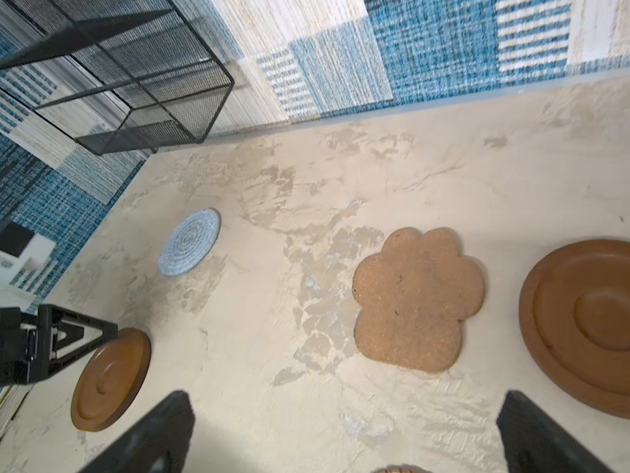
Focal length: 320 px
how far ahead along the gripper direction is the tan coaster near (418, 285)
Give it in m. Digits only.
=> 0.168
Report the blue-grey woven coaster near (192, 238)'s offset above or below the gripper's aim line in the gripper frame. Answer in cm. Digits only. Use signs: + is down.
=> 13.3
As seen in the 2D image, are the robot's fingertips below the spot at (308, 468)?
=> no
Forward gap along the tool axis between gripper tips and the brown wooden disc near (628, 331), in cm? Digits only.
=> 9.1
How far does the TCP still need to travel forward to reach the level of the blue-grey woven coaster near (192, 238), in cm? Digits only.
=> 35.6
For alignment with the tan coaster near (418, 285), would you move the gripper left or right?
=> right
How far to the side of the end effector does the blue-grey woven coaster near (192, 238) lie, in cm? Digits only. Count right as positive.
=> -22.1
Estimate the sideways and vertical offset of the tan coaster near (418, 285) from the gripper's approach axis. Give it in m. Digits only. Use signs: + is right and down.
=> 0.067, 0.079
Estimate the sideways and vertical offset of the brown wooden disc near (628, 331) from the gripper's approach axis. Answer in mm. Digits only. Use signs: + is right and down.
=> 183, 57
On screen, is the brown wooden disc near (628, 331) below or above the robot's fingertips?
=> above
